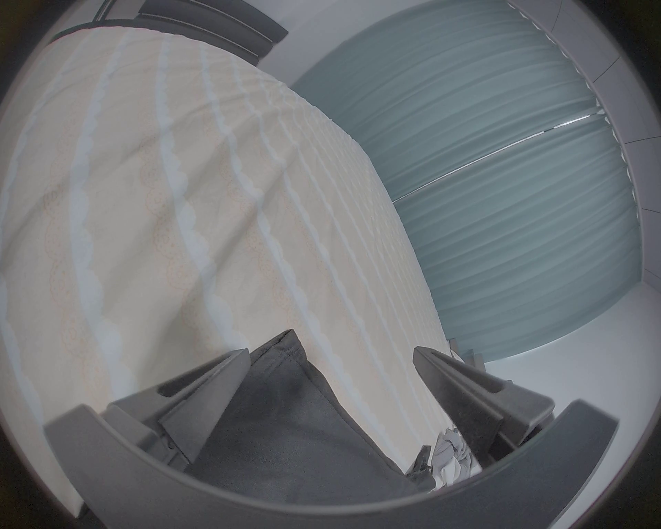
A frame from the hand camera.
Q: How far into the scene is the surface at [312, 120], counting from the camera, in centimetres?
A: 44.1 centimetres
Q: Please report the distance between the lens and the surface at [270, 216]. Give it in centimetres.
A: 18.5 centimetres
Q: State how much farther from the camera the surface at [397, 116] is than the surface at [397, 292]. Give it in centimetres.
A: 67.0 centimetres
Q: Which is farther from the spot the photo was taken from, the surface at [420, 330] or the surface at [412, 184]?
A: the surface at [412, 184]
Q: the depth at the surface at [231, 181], in centimetres?
A: 15.5 centimetres
